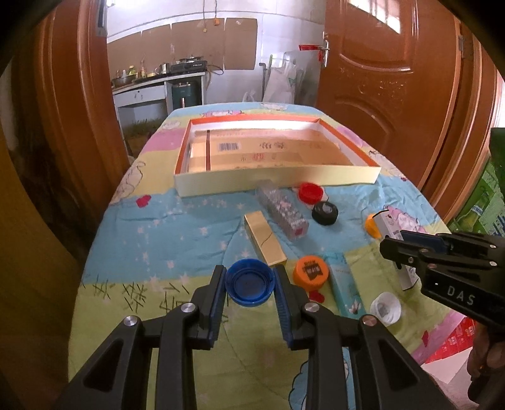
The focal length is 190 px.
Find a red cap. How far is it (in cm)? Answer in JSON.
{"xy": [311, 192], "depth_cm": 23.2}
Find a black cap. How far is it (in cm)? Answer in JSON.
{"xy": [325, 212], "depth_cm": 20.2}
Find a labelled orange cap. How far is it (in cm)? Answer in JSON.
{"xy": [311, 272], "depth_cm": 15.1}
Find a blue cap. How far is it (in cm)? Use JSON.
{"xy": [249, 281], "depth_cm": 11.6}
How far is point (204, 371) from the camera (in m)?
0.102
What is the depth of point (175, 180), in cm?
20.7
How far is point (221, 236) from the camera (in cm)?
18.8
